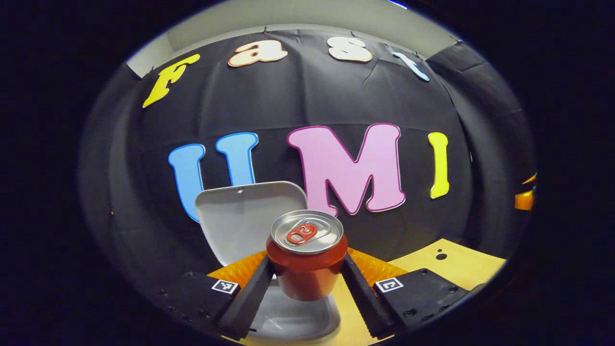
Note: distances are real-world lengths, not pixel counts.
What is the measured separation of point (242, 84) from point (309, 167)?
393 mm

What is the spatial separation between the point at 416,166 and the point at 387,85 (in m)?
0.371

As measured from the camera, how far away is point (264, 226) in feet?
0.744

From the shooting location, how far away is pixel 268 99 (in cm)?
39.8

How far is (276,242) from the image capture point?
0.097m

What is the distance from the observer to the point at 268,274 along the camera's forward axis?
0.101m

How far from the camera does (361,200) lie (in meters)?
0.438

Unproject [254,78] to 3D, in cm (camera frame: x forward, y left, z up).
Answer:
(39.0, 17.9, 37.8)

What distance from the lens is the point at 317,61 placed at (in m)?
0.409

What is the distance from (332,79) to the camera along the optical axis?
0.413 meters

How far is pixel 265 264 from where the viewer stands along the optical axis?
102 mm

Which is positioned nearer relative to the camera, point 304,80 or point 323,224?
point 323,224

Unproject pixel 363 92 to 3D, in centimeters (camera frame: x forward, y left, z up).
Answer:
(42.2, -18.6, 32.6)

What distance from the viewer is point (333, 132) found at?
0.410 meters

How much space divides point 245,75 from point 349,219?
0.650 m

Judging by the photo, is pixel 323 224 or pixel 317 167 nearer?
pixel 323 224

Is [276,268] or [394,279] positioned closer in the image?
[394,279]

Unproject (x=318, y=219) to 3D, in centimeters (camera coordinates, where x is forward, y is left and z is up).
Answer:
(11.7, -0.8, -3.8)

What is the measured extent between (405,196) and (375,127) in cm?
28.1

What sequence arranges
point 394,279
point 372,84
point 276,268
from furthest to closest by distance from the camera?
point 372,84 → point 276,268 → point 394,279

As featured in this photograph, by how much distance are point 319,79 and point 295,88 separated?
3.68 inches

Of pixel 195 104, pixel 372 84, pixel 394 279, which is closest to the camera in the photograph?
pixel 394 279

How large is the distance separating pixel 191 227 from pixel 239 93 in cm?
54.6
